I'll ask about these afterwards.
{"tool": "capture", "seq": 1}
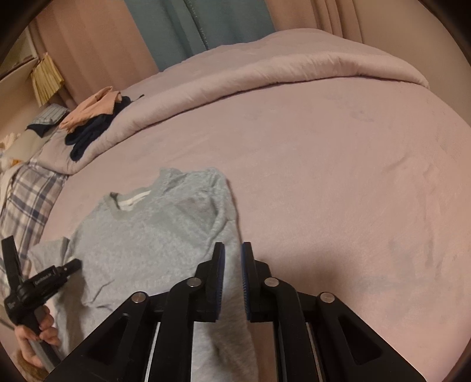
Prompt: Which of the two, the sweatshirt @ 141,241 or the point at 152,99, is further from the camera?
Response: point at 152,99

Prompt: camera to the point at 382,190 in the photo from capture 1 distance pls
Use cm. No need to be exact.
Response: 16

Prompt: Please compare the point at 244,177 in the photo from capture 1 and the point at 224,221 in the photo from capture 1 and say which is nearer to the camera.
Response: point at 224,221 in the photo from capture 1

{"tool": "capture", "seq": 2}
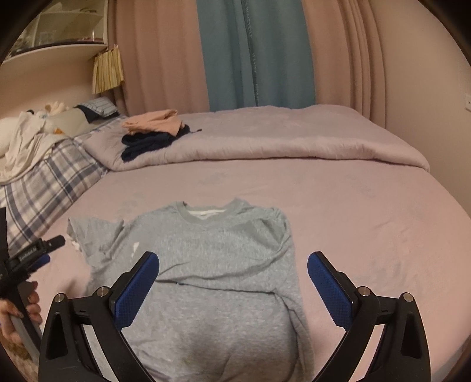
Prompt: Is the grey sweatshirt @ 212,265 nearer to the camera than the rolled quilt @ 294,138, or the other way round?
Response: grey sweatshirt

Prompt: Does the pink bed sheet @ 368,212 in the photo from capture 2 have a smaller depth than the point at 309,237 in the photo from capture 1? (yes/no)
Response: no

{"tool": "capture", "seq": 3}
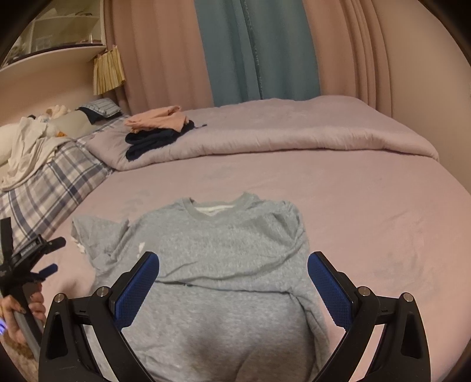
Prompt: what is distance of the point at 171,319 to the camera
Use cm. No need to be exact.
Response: 20

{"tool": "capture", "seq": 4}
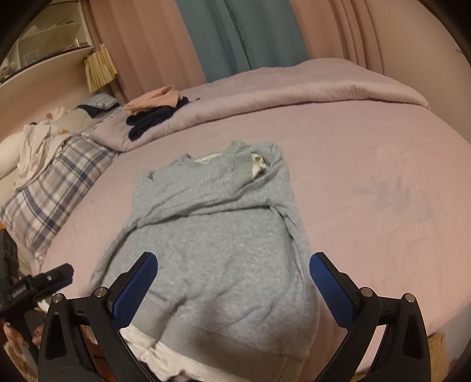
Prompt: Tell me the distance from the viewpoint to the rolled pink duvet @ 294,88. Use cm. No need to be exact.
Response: 53

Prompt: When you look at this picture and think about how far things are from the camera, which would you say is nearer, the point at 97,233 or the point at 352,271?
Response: point at 352,271

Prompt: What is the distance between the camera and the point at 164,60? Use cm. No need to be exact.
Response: 107

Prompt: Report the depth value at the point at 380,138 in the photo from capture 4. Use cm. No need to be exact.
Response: 30

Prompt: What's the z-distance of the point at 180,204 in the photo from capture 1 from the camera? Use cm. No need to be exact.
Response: 18

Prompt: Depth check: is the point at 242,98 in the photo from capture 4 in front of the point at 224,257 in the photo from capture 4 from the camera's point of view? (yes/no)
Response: no

